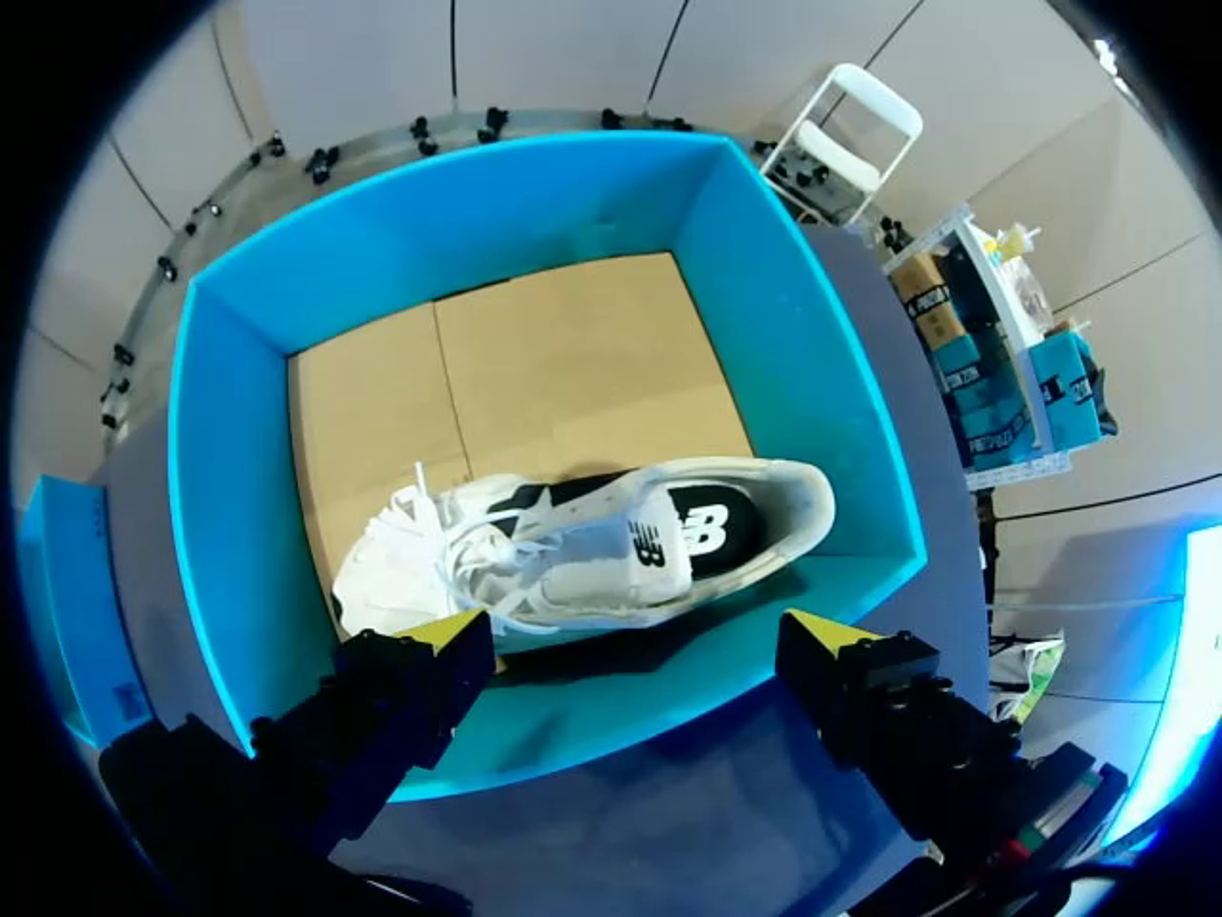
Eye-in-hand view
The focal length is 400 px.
Width of the tongue please. No need to be exact.
Answer:
4 cm.
I'd like the distance from the camera to the tongue. No need to be exact.
Answer:
18 cm.
Checking: how far is the shoe from my camera right now? No need to be exact.
Answer:
18 cm.
